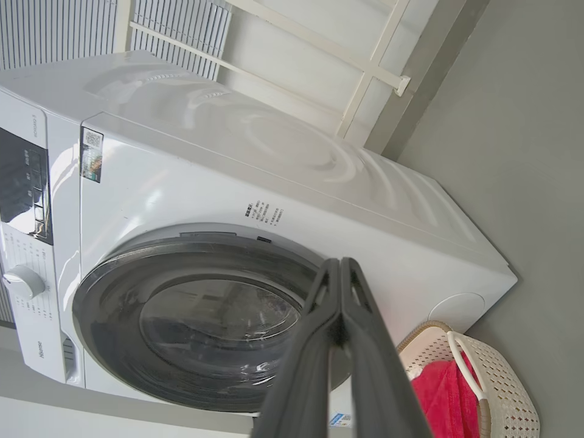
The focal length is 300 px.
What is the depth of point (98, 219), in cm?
40.7
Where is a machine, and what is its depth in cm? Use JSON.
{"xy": [306, 183], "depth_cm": 46.7}
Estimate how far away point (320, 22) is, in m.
1.14
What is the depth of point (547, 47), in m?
0.65
